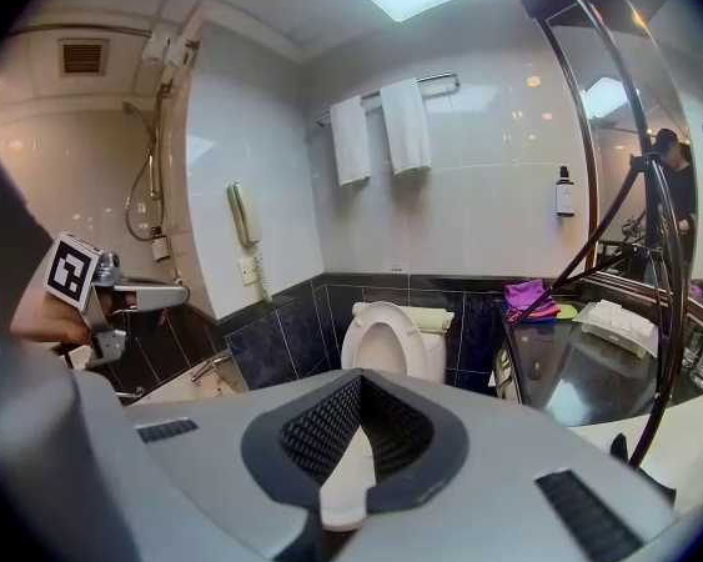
How far off is the spot at (507, 141) from whoever took this picture? Answer: 420 millimeters
How far off is the spot at (315, 161) from whoever took this picture? Answer: 821 millimeters
How far off is the spot at (406, 194) from whoever took this picture? Answer: 665 millimeters
How far off is the spot at (380, 161) from whoever took this picture? Answer: 671 millimeters
How far off is the spot at (402, 236) from whoever took this picture? Answer: 729 millimeters
How far off is the spot at (366, 379) from whoever took this picture? Answer: 98 millimeters
